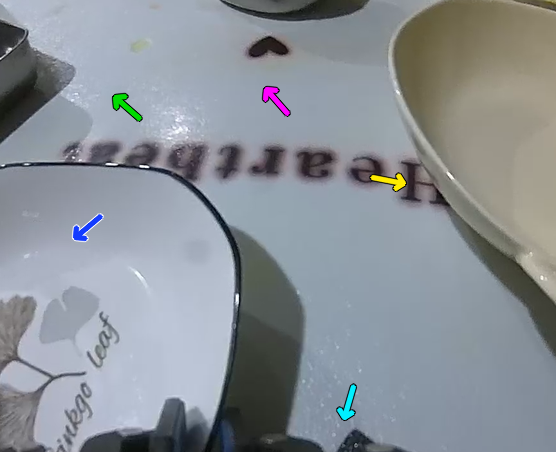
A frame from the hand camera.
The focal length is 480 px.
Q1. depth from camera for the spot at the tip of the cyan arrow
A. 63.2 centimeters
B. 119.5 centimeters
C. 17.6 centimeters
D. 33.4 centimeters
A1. C.

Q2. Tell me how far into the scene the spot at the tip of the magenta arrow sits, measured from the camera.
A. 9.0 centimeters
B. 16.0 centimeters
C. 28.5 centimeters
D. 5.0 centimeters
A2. C.

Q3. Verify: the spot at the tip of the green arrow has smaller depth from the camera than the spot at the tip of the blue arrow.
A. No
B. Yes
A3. A.

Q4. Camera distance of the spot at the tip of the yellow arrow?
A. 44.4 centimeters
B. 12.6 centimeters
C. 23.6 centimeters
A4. C.

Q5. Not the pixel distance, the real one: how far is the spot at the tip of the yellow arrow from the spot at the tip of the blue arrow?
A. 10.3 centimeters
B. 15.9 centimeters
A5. B.

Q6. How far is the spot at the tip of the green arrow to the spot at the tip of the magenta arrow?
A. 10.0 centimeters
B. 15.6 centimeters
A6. A.

